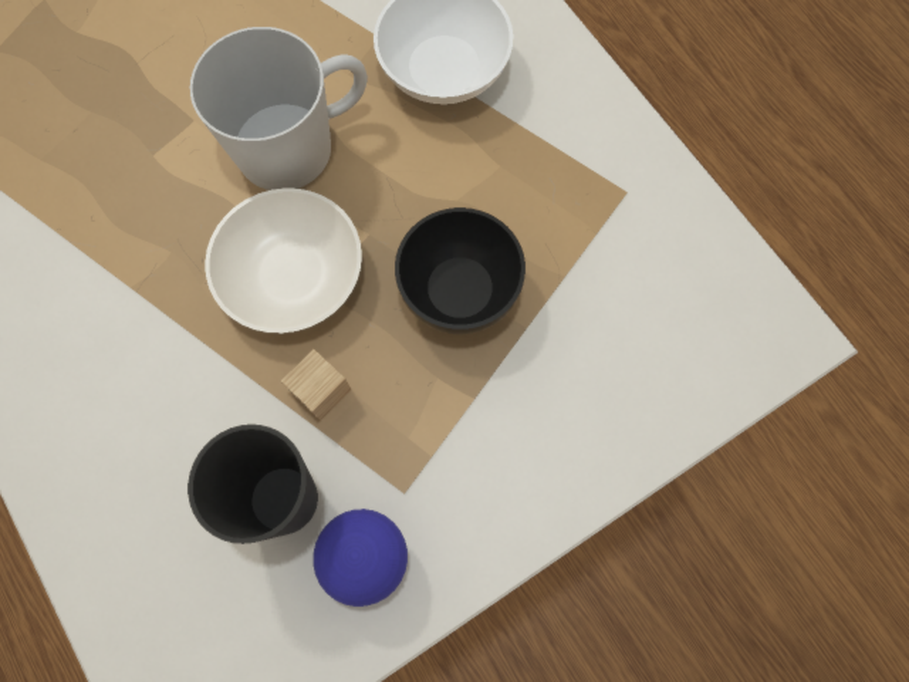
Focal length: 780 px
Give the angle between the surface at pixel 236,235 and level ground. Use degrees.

50

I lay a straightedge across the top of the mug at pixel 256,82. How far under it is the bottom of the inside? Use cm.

8.0

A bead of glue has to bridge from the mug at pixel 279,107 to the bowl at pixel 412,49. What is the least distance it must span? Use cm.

1.6

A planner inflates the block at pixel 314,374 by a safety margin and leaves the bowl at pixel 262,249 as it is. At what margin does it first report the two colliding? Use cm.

1.8

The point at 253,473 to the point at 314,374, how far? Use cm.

7.8

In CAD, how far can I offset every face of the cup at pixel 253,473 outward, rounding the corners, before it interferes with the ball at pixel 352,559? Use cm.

1.3

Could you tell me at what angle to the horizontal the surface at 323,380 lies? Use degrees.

0

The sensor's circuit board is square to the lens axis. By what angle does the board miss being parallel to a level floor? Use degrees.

17

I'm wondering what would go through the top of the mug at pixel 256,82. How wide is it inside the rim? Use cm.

8.8

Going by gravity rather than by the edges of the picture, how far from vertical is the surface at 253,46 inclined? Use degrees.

5

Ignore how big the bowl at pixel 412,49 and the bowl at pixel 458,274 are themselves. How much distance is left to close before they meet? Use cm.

9.4

